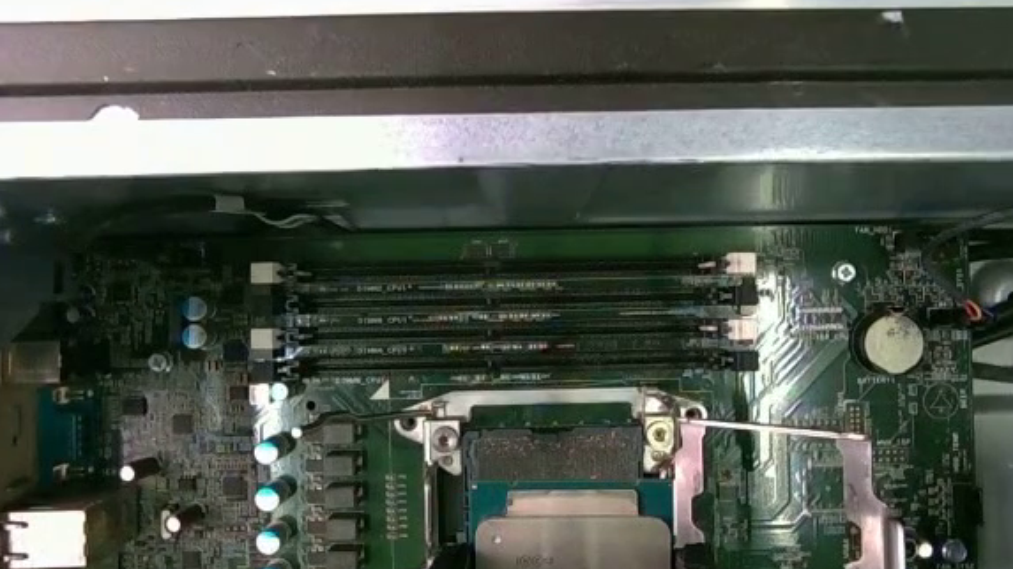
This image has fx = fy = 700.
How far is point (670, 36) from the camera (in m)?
0.083
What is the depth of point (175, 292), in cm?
23.2
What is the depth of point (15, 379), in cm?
20.6
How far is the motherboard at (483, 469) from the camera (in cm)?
23.0
